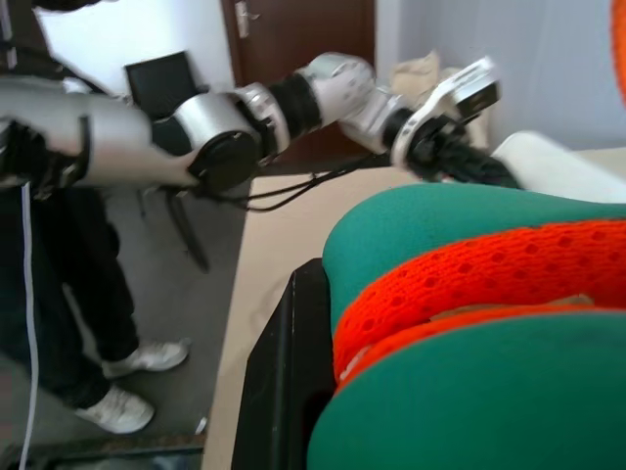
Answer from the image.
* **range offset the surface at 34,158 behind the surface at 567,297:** 7.5 in
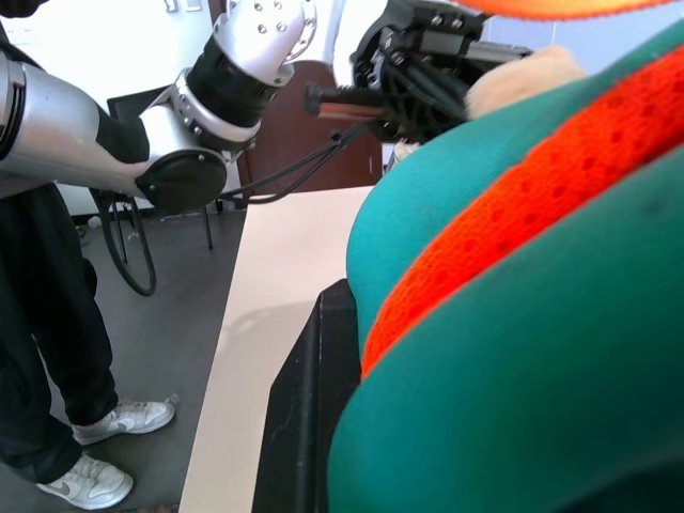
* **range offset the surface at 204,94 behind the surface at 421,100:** 5.0 in
